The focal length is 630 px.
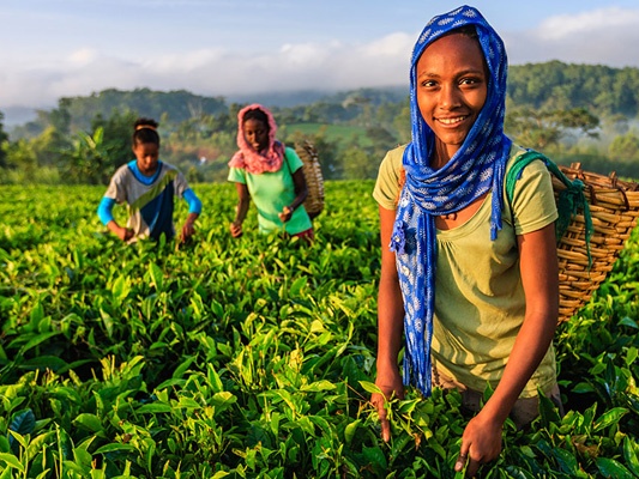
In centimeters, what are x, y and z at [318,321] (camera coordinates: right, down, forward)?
(-1, 36, 280)

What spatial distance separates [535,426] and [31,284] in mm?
3390

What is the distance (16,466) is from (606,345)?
2469mm

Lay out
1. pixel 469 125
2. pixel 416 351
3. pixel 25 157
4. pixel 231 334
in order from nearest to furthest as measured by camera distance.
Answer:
pixel 469 125
pixel 416 351
pixel 231 334
pixel 25 157

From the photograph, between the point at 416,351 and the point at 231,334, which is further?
the point at 231,334

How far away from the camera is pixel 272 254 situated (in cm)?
458

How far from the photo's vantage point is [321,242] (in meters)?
5.40

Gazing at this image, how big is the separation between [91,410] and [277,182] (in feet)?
9.30

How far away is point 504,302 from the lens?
194cm

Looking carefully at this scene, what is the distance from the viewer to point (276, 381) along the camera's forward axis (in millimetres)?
2318

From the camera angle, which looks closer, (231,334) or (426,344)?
(426,344)

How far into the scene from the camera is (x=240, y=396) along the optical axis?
2410mm

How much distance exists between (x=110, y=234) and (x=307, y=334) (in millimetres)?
3445

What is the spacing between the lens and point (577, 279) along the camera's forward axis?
2.10 m

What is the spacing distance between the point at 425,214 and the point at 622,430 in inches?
44.1

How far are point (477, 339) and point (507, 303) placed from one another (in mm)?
164

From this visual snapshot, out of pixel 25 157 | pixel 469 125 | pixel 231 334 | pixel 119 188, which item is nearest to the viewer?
pixel 469 125

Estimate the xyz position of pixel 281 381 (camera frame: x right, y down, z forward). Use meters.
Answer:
(-0.14, 0.51, 2.25)

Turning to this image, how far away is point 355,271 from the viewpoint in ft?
15.0

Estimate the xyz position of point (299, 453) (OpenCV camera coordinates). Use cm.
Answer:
(-6, 67, 198)

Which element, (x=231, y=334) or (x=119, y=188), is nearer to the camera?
(x=231, y=334)

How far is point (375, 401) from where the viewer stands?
200cm

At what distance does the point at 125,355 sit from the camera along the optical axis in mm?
3180
